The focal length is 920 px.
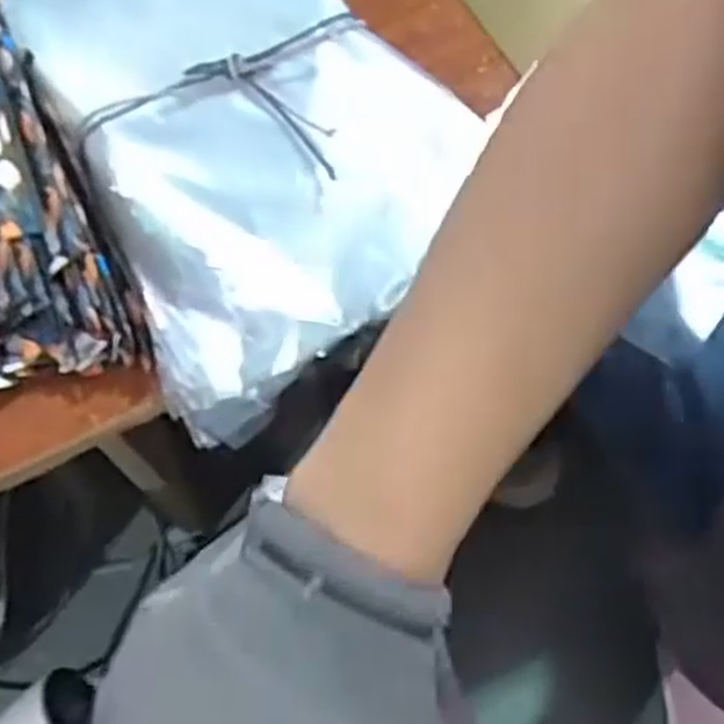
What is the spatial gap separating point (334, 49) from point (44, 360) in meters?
0.246

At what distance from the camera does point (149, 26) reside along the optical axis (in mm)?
595

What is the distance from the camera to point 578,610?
93.9 centimetres

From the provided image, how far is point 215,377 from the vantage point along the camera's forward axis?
0.490m

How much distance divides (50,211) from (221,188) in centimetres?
9.5

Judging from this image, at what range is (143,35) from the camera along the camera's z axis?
599 millimetres

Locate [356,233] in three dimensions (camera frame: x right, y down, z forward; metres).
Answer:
(-0.003, -0.074, 0.516)

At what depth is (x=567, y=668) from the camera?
3.049ft

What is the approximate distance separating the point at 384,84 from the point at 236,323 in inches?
6.81

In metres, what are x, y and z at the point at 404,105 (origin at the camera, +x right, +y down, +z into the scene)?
(0.025, -0.156, 0.539)

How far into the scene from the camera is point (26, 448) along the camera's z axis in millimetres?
500

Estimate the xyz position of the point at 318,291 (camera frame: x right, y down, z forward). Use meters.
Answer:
(-0.024, -0.040, 0.500)

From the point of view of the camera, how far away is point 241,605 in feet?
0.894

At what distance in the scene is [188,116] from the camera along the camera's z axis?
21.28 inches

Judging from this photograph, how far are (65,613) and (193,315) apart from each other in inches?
23.05

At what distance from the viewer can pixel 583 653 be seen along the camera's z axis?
931 millimetres
